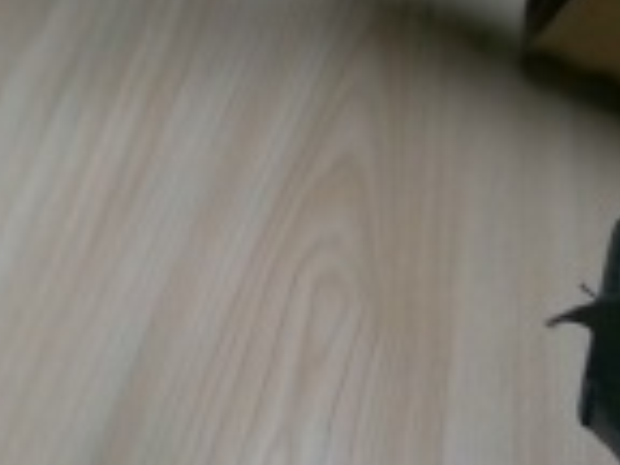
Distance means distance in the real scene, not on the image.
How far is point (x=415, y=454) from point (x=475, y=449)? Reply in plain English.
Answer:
The Euclidean distance from point (x=415, y=454) to point (x=475, y=449) measures 18mm.
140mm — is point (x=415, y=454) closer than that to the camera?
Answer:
No.
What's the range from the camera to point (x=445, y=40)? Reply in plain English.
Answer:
In camera coordinates, point (x=445, y=40) has a depth of 358mm.
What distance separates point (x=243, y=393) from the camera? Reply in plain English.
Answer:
Point (x=243, y=393) appears at a camera distance of 211mm.
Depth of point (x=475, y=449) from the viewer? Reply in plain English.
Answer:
The estimated depth of point (x=475, y=449) from the camera is 230mm.
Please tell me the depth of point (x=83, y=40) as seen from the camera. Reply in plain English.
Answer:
From the viewpoint of this photo, point (x=83, y=40) is 274mm away.
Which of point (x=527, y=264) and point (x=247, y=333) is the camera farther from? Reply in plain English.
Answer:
Of point (x=527, y=264) and point (x=247, y=333), the camera is farther from point (x=527, y=264).
